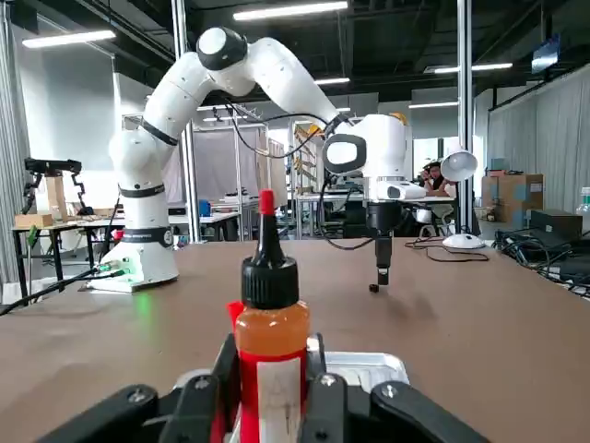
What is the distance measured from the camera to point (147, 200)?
2.963ft

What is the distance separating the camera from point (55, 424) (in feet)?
1.299

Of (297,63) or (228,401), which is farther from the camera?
(297,63)

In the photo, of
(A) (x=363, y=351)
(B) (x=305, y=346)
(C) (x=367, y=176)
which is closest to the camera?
(B) (x=305, y=346)

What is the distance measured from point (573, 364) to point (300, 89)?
2.119ft

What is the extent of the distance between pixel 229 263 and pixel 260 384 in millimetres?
1068

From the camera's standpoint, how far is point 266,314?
123 millimetres

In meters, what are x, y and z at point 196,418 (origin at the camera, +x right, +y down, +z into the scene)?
(-0.025, 0.050, 0.090)

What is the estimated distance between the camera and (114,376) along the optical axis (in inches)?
19.40

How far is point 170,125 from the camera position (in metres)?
0.880

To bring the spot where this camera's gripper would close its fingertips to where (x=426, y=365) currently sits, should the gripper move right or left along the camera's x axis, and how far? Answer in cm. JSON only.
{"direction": "right", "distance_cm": 18.6}

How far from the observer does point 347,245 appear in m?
1.371

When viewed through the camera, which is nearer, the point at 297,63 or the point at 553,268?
the point at 297,63

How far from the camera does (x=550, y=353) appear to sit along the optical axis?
0.502 metres

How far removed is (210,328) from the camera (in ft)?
2.117

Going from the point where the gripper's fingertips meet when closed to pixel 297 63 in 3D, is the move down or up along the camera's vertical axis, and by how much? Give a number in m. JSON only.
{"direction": "up", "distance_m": 0.391}

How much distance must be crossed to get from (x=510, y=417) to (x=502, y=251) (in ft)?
2.829

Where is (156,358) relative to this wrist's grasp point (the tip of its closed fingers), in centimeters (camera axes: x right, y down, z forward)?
(-20.4, 15.1, 38.4)

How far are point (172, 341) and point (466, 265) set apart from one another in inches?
31.69

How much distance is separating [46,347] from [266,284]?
64.9 centimetres

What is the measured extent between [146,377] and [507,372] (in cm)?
48.1

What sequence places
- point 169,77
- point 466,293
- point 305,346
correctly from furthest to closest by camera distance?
1. point 169,77
2. point 466,293
3. point 305,346

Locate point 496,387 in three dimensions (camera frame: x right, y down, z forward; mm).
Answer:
(242, 198, 428)

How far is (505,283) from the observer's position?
2.692 ft

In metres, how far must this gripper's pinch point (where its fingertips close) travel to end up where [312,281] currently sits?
0.765

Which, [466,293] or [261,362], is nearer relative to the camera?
[261,362]

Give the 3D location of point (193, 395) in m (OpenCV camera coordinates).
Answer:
(-0.030, 0.050, 0.103)
